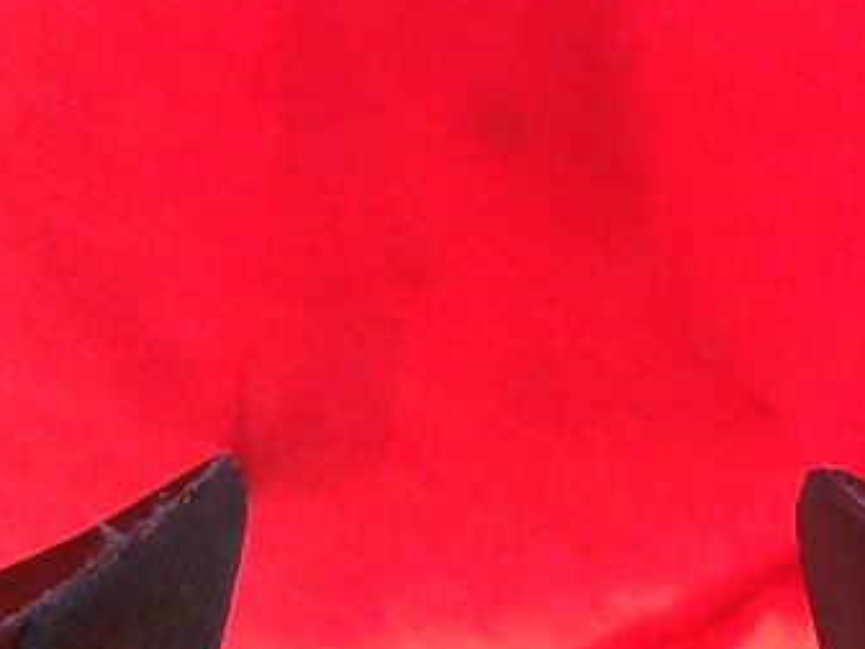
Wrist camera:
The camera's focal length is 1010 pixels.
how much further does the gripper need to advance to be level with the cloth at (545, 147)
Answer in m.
0.026 m.
